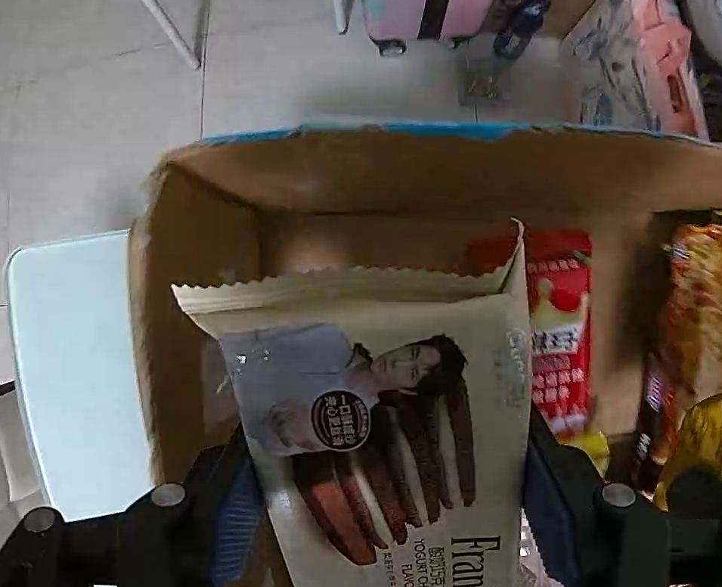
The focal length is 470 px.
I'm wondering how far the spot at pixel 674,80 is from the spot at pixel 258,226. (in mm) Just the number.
700
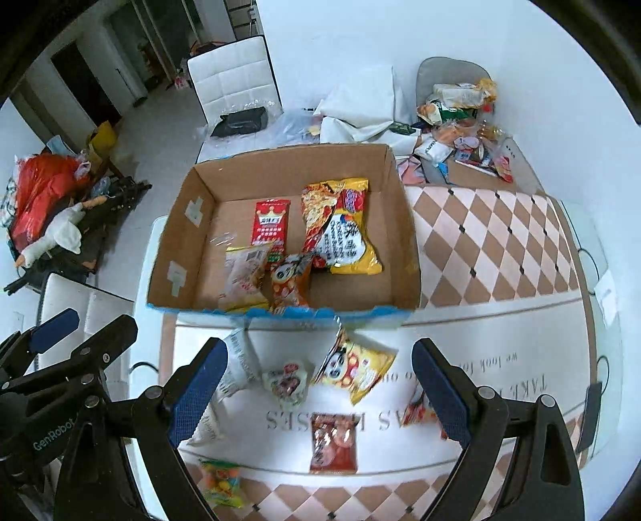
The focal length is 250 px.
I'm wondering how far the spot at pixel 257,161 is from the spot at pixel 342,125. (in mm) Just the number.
648
